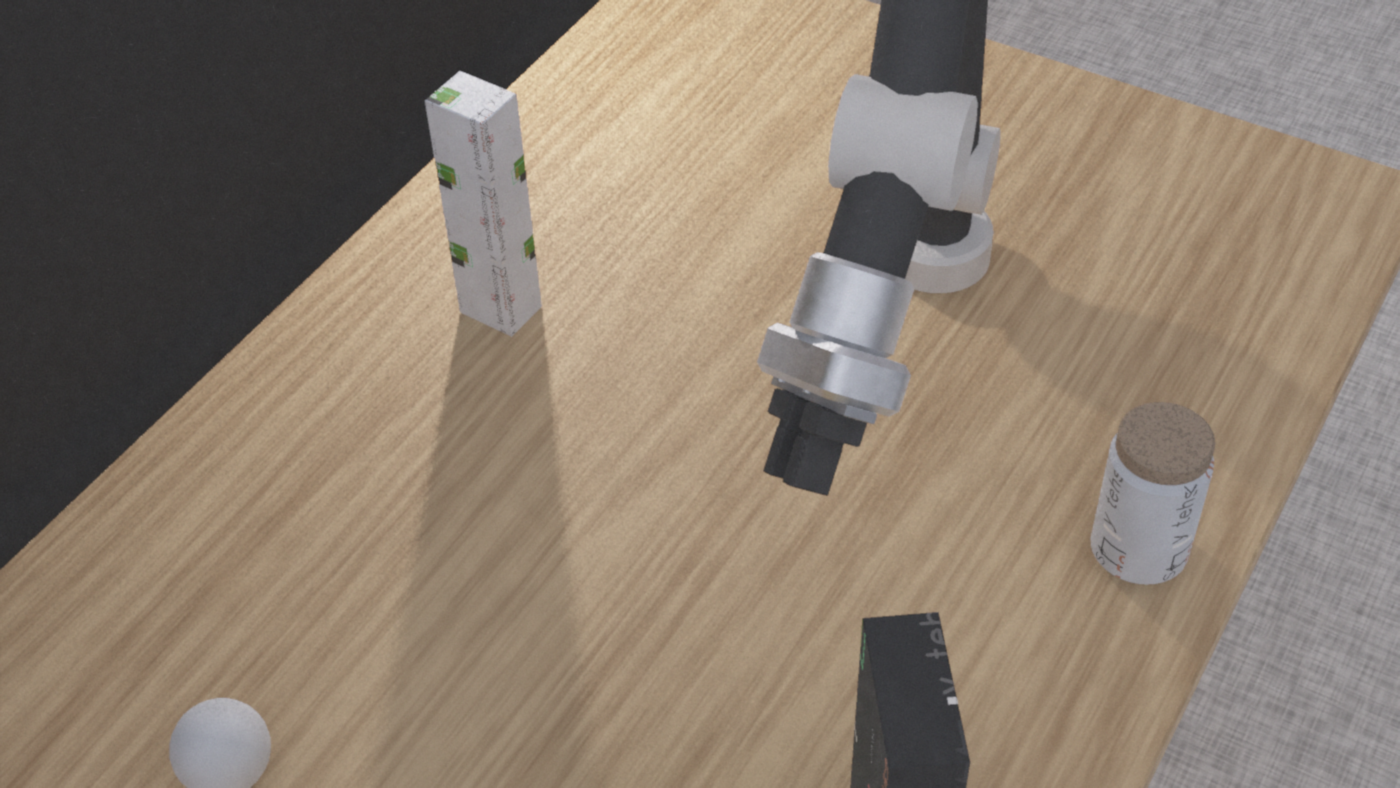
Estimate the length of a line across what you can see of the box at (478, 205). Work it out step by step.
Actual span ≈ 6.0 cm
Opposite edges: (443, 211), (528, 197)
Span in pixels = √((528 - 443)² + (211 - 197)²) = 86 px
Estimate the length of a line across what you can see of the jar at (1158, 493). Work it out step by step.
Actual span ≈ 6.0 cm
Opposite edges: (1103, 482), (1203, 503)
Span in pixels = √((1203 - 1103)² + (503 - 482)²) = 102 px
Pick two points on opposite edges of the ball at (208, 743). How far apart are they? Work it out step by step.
Actual span ≈ 5.5 cm
Opposite edges: (170, 743), (270, 743)
Span in pixels = 270 - 170 = 100 px
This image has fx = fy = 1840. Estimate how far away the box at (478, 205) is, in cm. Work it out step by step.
Distance from the camera = focal length · actual span / span in pixels = 1840 · 6.0 / 86 = 128.4 cm
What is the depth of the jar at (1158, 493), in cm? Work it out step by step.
Distance from the camera = focal length · actual span / span in pixels = 1840 · 6.0 / 102 = 108.2 cm
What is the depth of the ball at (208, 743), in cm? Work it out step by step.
Distance from the camera = focal length · actual span / span in pixels = 1840 · 5.5 / 100 = 101.2 cm
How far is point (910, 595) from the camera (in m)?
1.158
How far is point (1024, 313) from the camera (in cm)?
132.7
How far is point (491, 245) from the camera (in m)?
1.262
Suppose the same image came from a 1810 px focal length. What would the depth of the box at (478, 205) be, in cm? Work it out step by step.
Distance from the camera = focal length · actual span / span in pixels = 1810 · 6.0 / 86 = 126.3 cm
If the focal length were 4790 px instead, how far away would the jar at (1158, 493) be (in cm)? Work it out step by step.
Distance from the camera = focal length · actual span / span in pixels = 4790 · 6.0 / 102 = 281.8 cm
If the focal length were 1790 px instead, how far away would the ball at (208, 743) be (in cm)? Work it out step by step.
Distance from the camera = focal length · actual span / span in pixels = 1790 · 5.5 / 100 = 98.5 cm
